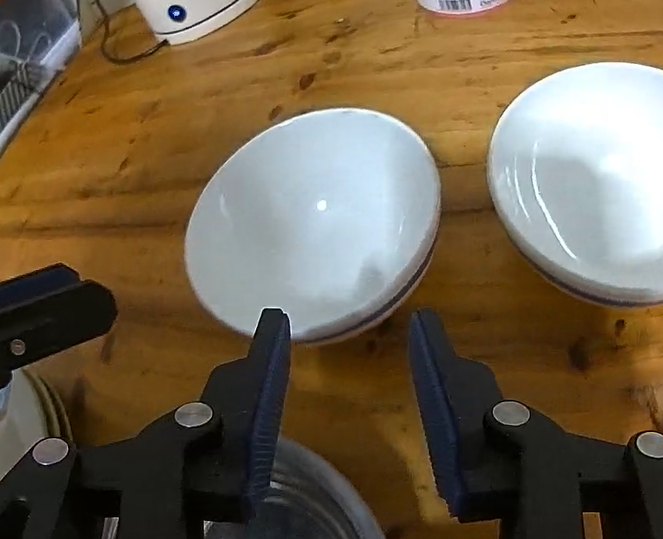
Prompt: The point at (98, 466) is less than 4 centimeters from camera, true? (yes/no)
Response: No.

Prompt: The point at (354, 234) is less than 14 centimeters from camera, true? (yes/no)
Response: No.

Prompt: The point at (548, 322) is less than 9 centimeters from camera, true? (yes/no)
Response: No.

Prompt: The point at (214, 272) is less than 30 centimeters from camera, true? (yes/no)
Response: Yes.

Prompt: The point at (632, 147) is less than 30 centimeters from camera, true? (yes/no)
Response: Yes.

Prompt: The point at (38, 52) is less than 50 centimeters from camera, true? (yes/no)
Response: No.

